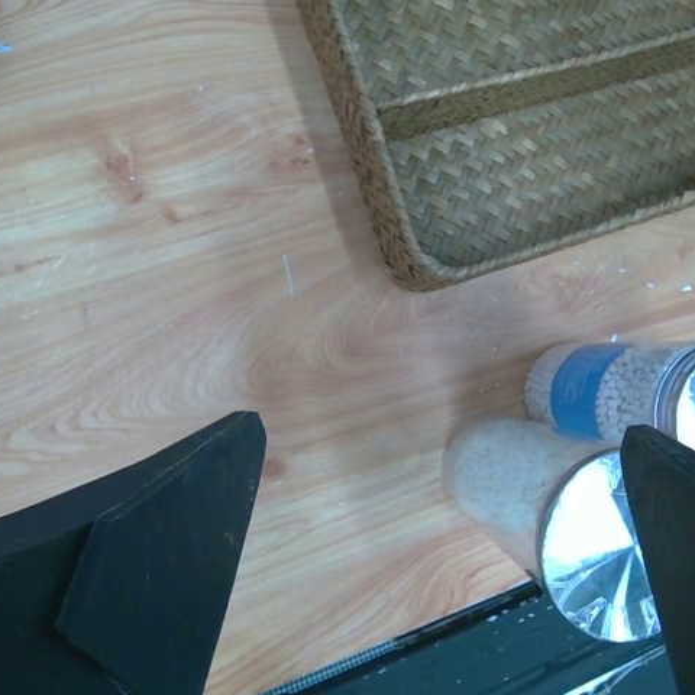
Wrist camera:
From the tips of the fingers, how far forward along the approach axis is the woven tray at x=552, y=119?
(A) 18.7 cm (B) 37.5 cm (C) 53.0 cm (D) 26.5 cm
(D) 26.5 cm
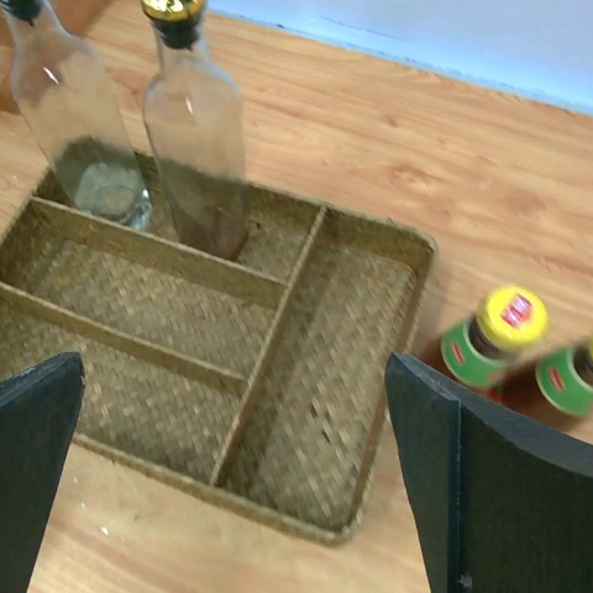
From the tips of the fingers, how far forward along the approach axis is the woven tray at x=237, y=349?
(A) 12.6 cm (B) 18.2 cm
(B) 18.2 cm
